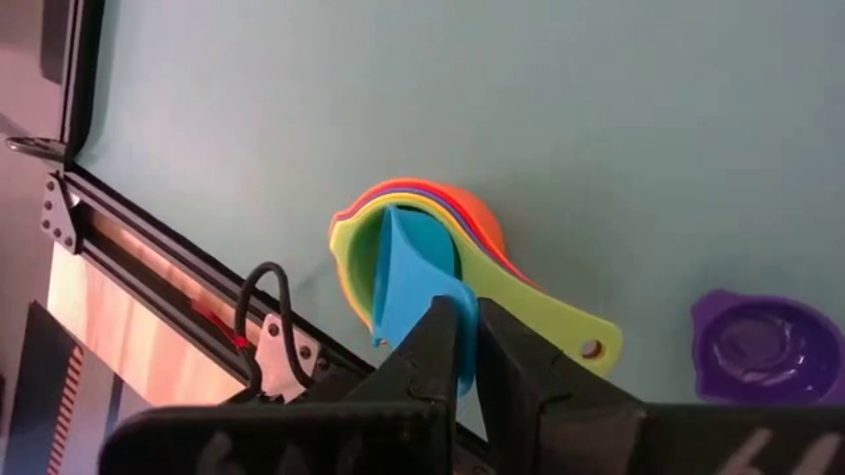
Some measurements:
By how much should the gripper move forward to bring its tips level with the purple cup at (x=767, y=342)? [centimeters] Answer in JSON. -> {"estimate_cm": 6.3}
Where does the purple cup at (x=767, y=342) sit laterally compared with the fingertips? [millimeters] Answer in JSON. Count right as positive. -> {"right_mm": 139}
